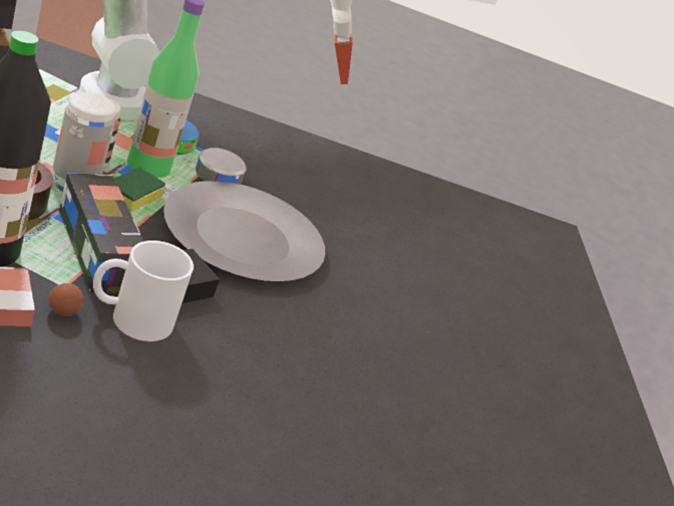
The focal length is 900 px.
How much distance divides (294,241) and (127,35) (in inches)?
18.36

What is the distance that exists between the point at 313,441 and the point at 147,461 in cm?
21.9

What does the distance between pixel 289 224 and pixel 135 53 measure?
0.406 m

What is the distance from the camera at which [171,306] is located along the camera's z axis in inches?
45.17

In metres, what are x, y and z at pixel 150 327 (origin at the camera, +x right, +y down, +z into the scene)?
(-0.241, 0.097, 1.154)

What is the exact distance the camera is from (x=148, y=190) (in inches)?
55.55

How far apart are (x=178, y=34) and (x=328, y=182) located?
445 millimetres

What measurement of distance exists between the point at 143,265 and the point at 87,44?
165.6 centimetres

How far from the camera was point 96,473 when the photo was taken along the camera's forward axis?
965 mm

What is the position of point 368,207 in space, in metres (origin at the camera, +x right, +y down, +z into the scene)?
(0.059, -0.086, 1.686)

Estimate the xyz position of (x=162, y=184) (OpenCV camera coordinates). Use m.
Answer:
(-0.281, -0.111, 1.441)

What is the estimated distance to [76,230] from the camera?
1.255m

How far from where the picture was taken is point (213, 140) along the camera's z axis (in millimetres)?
1685

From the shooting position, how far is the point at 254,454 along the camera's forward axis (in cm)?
107.1

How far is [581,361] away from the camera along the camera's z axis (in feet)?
4.938

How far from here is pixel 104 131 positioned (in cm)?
132.3

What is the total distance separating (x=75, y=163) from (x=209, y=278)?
0.921 ft

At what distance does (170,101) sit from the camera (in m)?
1.424
